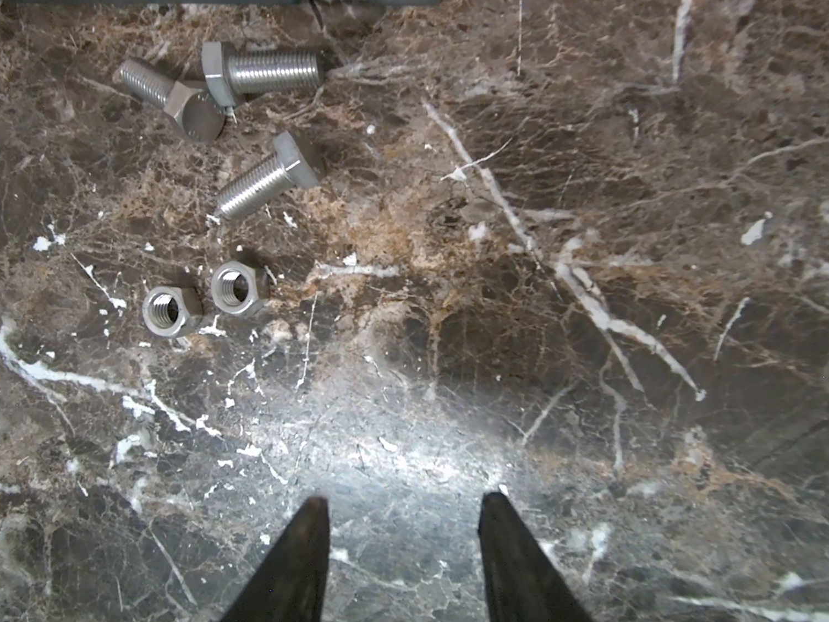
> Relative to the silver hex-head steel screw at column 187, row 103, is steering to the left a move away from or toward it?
toward
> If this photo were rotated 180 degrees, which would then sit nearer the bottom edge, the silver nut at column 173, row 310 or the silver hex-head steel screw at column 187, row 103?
the silver hex-head steel screw
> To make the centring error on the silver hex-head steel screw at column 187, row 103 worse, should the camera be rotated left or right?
right
